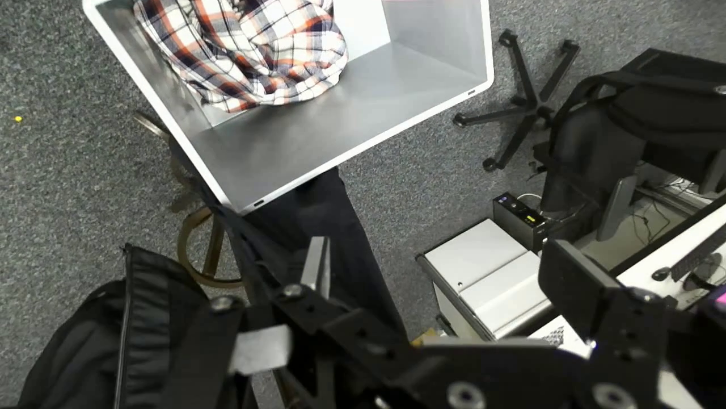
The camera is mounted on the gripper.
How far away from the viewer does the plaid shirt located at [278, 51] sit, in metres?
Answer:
The plaid shirt located at [278, 51] has a depth from the camera of 0.85 metres.
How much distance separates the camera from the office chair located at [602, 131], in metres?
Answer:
The office chair located at [602, 131] appears at a camera distance of 1.38 metres.
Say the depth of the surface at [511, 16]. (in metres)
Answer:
Measured from the camera, the surface at [511, 16] is 1.62 metres away.
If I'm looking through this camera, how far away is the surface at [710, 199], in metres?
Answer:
The camera sees the surface at [710, 199] at a depth of 2.59 metres.
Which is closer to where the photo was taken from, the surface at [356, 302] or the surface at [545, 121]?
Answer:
From the camera's viewpoint, the closer of the surface at [356, 302] and the surface at [545, 121] is the surface at [356, 302].
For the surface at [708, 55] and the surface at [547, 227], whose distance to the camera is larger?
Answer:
For the surface at [708, 55] versus the surface at [547, 227], the deeper object is the surface at [708, 55].
